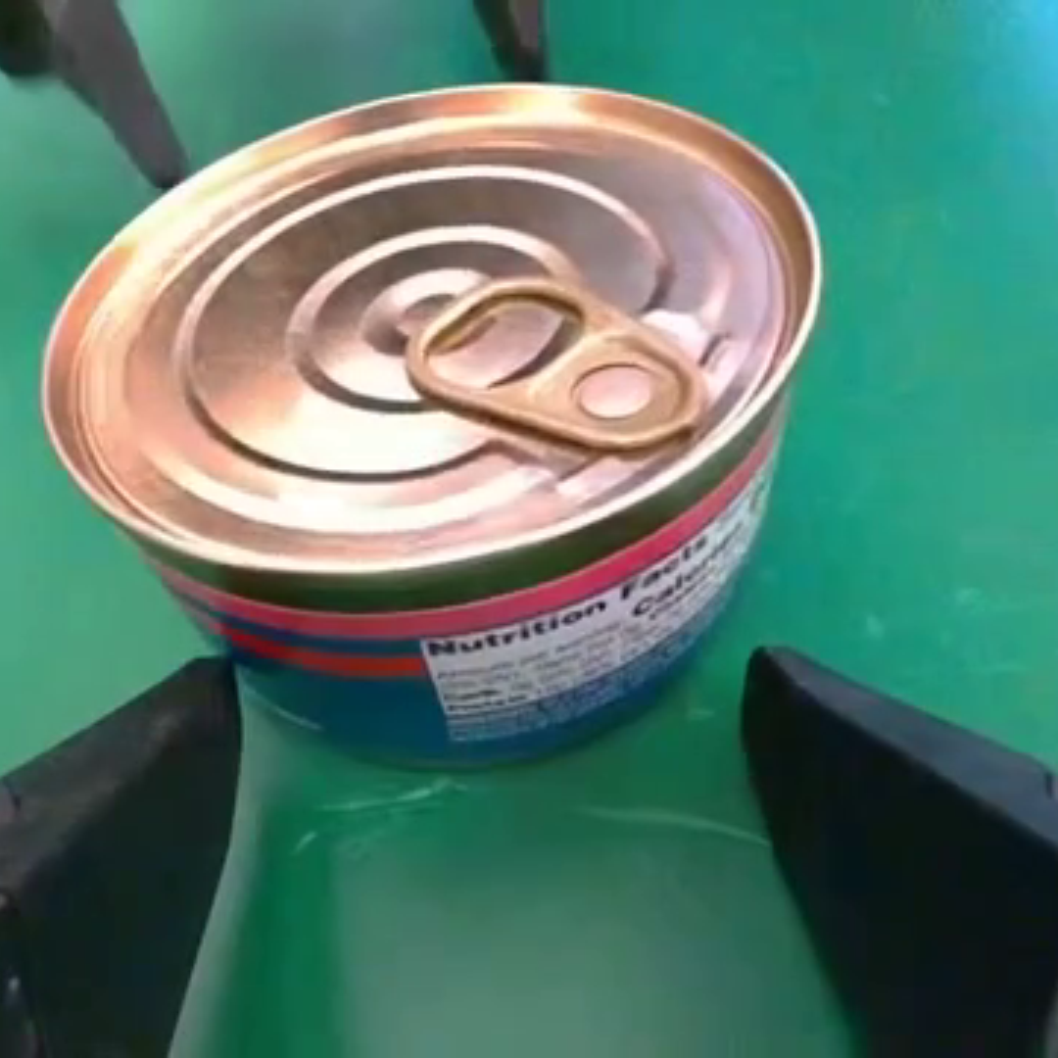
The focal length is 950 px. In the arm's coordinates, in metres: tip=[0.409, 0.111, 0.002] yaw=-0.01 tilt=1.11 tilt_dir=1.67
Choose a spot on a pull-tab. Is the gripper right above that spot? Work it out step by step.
Pull-tab: pixel (568, 360)
Going straight down, the gripper lands at: (498, 693)
Error right in the image ≈ 0.012 m
Error up in the image ≈ 0.013 m
Image right, in the arm's axes = (cos(yaw), sin(yaw)) = (cos(-0.01), sin(-0.01)) = (1.000, -0.010)
Image up, in the arm's axes = (-sin(yaw), cos(yaw)) = (0.010, 1.000)
Move = error right × image right + error up × image up = 0.012 × (1.000, -0.010) + 0.013 × (0.010, 1.000) = (0.012, 0.013) m
Target = tip + move = (0.409, 0.111) + (0.012, 0.013) = (0.421, 0.124) m
Distance to move = √(0.012² + 0.013²) = 0.018 m
Lined up (within 0.02 m)? 0.018 < 0.02, so yes
